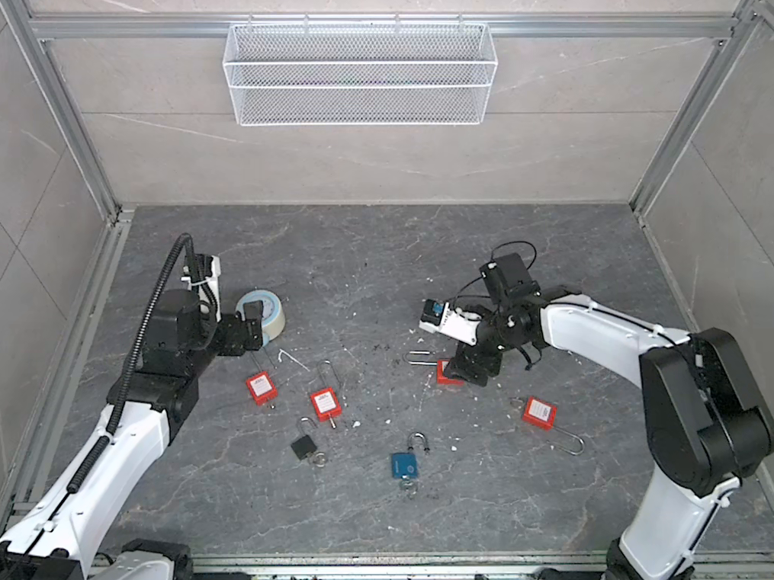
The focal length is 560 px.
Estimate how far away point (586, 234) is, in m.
1.195
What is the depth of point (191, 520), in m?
0.825
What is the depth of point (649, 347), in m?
0.539
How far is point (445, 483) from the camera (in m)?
0.858
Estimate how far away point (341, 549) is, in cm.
79.8
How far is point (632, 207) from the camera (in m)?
1.259
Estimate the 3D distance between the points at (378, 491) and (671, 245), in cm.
81.9
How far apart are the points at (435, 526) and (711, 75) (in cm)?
91.2
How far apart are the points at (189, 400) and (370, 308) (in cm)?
49.0
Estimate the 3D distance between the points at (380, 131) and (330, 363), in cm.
47.2
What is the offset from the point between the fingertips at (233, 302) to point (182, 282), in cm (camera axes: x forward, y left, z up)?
-12.2, 4.2, 3.7
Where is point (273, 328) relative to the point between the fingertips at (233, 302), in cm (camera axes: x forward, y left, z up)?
12.8, -4.3, -5.7
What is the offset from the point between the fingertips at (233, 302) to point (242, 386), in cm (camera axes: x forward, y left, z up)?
9.9, 0.5, -15.3
